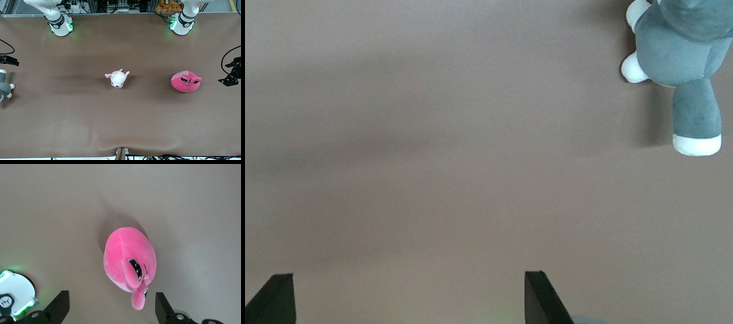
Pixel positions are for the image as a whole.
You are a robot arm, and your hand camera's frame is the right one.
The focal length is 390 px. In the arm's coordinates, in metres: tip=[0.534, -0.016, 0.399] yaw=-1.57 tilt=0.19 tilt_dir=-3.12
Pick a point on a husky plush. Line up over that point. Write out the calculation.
Husky plush: at (693, 14)
Where the gripper would land: (424, 92)
Offset right in the picture ≈ 0.274 m
Offset up in the picture ≈ 0.104 m
Picture right, in the arm's axes = (cos(yaw), sin(yaw)) = (cos(-1.57), sin(-1.57)) = (0.001, -1.000)
Picture up, in the arm's axes = (-sin(yaw), cos(yaw)) = (1.000, 0.001)
Move = offset right × picture right + offset up × picture up = 0.274 × (0.001, -1.000) + 0.104 × (1.000, 0.001) = (0.104, -0.274) m
Target = tip + move = (0.534, -0.016) + (0.104, -0.274) = (0.638, -0.290) m
Length of the move = √(0.104² + (-0.274)²) = 0.293 m
Lined up to begin with (within 0.02 m)? 0.293 ≥ 0.02, so no
